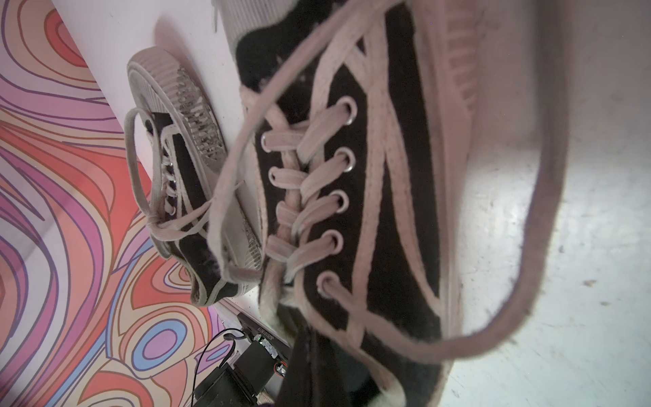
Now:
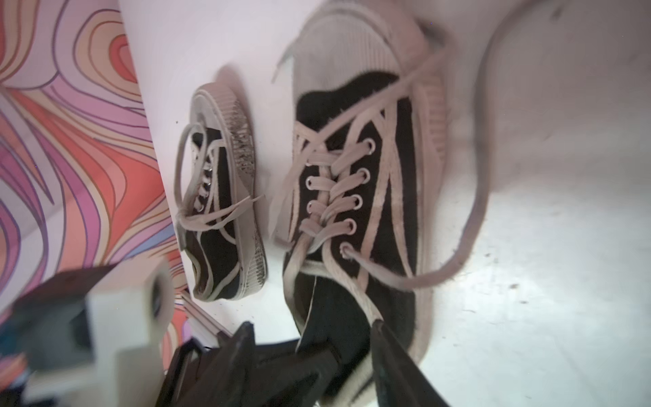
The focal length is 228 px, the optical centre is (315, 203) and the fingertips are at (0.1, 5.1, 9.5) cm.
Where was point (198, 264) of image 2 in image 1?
[190, 270]
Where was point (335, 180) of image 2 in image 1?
[305, 170]
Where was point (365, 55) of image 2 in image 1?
out of view
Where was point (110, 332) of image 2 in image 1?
out of view
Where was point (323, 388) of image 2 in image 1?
out of view
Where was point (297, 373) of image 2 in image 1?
out of view
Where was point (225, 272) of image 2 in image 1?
[216, 278]
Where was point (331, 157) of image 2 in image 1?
[294, 137]
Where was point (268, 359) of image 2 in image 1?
out of view
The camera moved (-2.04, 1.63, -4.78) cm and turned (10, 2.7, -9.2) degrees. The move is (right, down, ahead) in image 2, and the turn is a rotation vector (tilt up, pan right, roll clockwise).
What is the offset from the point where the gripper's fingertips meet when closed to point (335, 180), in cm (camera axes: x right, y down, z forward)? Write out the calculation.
Match in image 1: (305, 170)
Lens distortion: small
Without the rotation = (305, 170) rotated by (-10, -2.7, 9.2) degrees = (297, 208)
Shift in x = 297 - 335 = -38 px
Pixels from centre = 297 - 315 = -18 px
Depth = (focal length × move right - pixels from centre × move ahead) / shift = (228 × (-2.04) - (-18) × (-4.78)) / (-38) = (-465.12 - 86.04) / (-38) = -551.16 / (-38) = 14.5 cm
Right of the camera = (x - centre x) × depth / focal length = (335 - 315) × 14.5 / 228 = 1.3 cm
Down from the camera = (y - centre y) × depth / focal length = (180 - 203) × 14.5 / 228 = -1.5 cm
Offset = (right, down, depth) - fingertips = (1.3, -1.5, 14.5) - (0.1, 5.1, 9.5) = (1.2, -6.6, 5.0) cm
If I closed now, would that point be between the fingertips? no
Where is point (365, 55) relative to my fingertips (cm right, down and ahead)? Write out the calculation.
Match in image 1: out of view, so can't triangulate
Depth by eye ≈ 12.2 cm
Right of the camera ≈ 2.7 cm
Down from the camera ≈ -7.4 cm
Offset = (right, down, depth) - fingertips = (2.7, -7.4, 12.2) - (0.1, 5.1, 9.5) = (2.6, -12.5, 2.7) cm
If I closed now, would that point be between the fingertips? no
